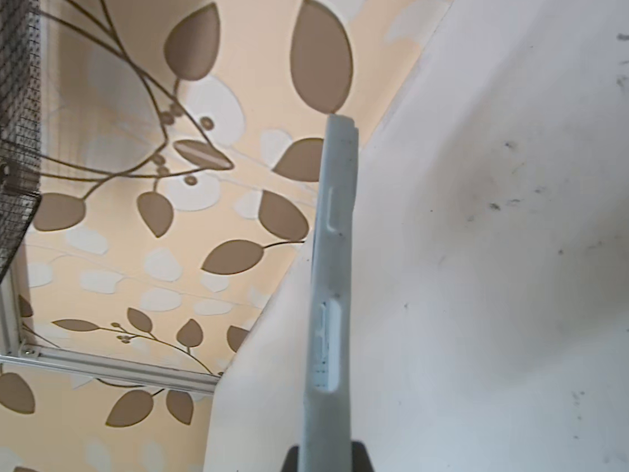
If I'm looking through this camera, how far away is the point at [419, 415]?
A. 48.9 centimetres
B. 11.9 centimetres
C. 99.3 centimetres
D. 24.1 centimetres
D.
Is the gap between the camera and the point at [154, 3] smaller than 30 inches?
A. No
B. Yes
B.
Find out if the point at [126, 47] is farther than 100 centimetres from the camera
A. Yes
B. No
B.
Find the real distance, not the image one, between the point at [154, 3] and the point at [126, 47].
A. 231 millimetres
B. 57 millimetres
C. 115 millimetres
B.
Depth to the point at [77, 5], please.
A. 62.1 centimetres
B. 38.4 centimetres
B.
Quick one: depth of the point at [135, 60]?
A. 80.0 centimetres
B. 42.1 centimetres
B.
